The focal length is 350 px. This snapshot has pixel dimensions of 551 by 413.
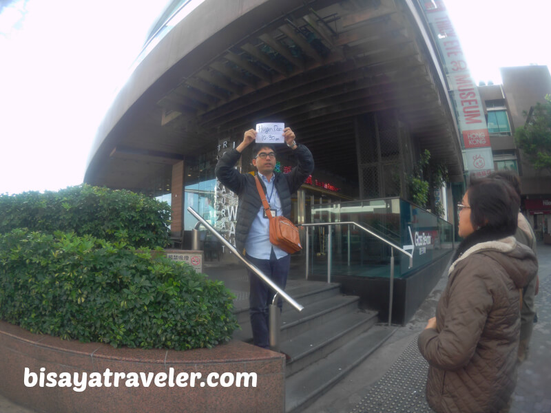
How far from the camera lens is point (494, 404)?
1262 millimetres

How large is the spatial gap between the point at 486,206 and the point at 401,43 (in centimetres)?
472

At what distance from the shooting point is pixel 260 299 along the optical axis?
8.86 feet

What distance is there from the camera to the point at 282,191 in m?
2.98

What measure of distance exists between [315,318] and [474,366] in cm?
277

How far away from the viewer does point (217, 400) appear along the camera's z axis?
2.17m

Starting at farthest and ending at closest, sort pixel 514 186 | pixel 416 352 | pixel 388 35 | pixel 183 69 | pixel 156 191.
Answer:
pixel 156 191 > pixel 183 69 > pixel 388 35 > pixel 416 352 > pixel 514 186

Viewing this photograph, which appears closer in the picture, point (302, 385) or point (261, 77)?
point (302, 385)

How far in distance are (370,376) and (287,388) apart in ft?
2.98

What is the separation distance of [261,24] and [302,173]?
3001mm

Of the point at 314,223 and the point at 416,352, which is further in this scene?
the point at 314,223

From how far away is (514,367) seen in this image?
134 cm

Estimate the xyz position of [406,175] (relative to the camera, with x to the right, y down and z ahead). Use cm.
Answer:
(319, -76, 845)

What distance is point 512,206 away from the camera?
136cm

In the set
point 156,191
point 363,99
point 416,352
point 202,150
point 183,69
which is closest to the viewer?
point 416,352

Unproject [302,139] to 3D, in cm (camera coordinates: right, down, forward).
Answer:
(74, -187, 962)

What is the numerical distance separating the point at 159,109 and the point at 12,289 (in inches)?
223

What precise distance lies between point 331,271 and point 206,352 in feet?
11.5

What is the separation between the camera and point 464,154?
31.6 feet

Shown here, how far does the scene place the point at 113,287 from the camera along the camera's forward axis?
2.55 meters

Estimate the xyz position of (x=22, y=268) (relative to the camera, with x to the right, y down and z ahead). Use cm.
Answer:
(-212, 52, 289)

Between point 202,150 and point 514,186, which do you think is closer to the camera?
point 514,186

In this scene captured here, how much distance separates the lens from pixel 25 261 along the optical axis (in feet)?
9.30
